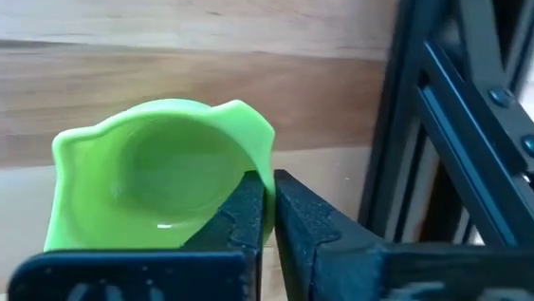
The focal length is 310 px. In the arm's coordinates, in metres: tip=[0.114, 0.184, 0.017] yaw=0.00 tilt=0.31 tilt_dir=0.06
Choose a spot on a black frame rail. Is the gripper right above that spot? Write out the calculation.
Black frame rail: pixel (453, 166)
Going straight down, the gripper lands at: (237, 146)
Gap right in the image ≈ 0.079 m
Gap up in the image ≈ -0.001 m
Image right, in the arm's axes = (cos(yaw), sin(yaw)) = (cos(0.00), sin(0.00)) = (1.000, 0.000)
Image up, in the arm's axes = (-sin(yaw), cos(yaw)) = (0.000, 1.000)
Move = gap right × image right + gap up × image up = 0.079 × (1.000, 0.000) + (-0.001) × (0.000, 1.000) = (0.079, -0.001) m
New position = tip + move = (0.114, 0.184) + (0.079, -0.001) = (0.193, 0.183) m
Distance to move = √(0.079² + (-0.001)²) = 0.079 m
Lined up (within 0.02 m)? 0.079 ≥ 0.02, so no
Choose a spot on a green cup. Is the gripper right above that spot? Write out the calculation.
Green cup: pixel (152, 166)
Going straight down, the gripper lands at: (237, 146)
Gap right in the image ≈ -0.038 m
Gap up in the image ≈ -0.001 m
Image right, in the arm's axes = (cos(yaw), sin(yaw)) = (cos(0.00), sin(0.00)) = (1.000, 0.000)
Image up, in the arm's axes = (-sin(yaw), cos(yaw)) = (0.000, 1.000)
Move = gap right × image right + gap up × image up = -0.038 × (1.000, 0.000) + (-0.001) × (0.000, 1.000) = (-0.038, -0.001) m
New position = tip + move = (0.114, 0.184) + (-0.038, -0.001) = (0.076, 0.183) m
Distance to move = √((-0.038)² + (-0.001)²) = 0.038 m
Lined up (within 0.02 m)? 0.038 ≥ 0.02, so no
